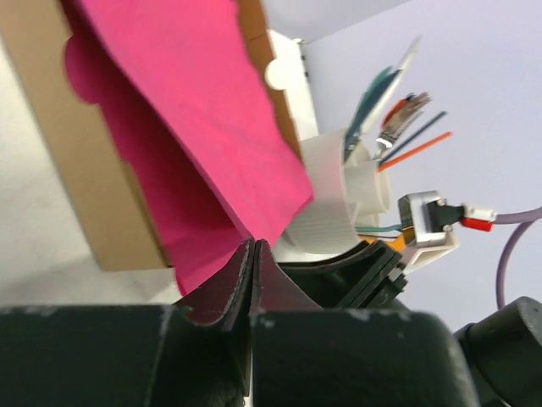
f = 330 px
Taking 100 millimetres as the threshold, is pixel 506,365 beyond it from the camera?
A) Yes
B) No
A)
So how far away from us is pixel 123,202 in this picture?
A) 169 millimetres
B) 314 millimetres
A)
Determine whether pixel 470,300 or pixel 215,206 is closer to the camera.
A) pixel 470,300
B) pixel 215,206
B)
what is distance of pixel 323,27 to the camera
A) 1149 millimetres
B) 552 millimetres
B)
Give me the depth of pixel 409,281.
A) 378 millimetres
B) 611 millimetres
B)
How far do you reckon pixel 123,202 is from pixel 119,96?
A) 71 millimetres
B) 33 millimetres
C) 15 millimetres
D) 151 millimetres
A)
